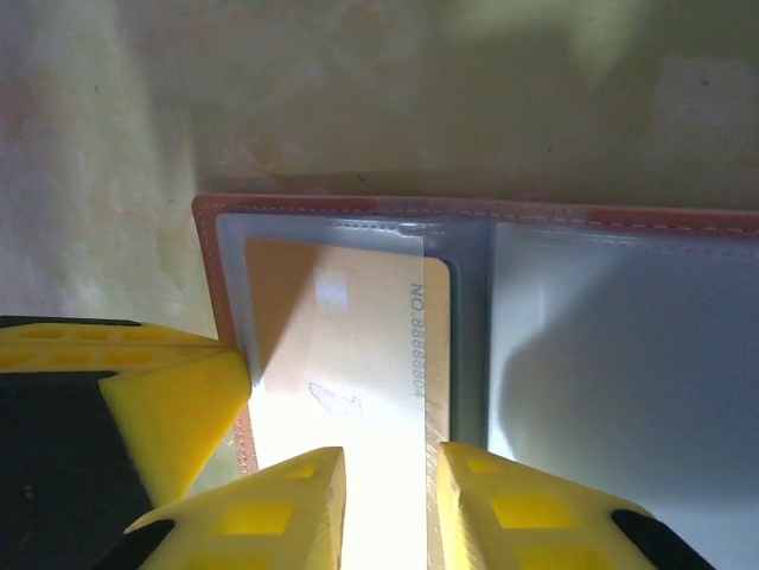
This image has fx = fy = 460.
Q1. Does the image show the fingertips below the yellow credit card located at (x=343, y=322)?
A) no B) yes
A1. B) yes

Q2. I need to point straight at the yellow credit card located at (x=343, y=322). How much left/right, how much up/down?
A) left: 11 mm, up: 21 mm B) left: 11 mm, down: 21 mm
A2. A) left: 11 mm, up: 21 mm

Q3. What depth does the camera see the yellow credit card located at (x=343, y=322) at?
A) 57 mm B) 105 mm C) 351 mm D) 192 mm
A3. B) 105 mm

